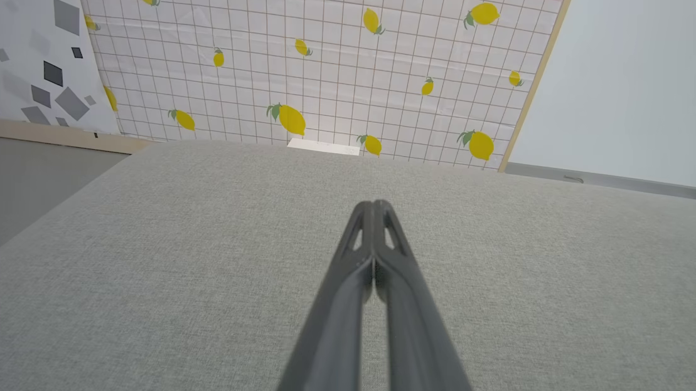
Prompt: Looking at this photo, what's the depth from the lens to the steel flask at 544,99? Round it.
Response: steel flask not visible

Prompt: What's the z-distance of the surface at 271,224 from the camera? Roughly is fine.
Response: 301 mm

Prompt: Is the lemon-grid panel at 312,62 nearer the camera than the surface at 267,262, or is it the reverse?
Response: the surface at 267,262

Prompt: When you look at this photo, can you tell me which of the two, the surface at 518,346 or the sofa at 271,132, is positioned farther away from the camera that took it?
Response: not visible

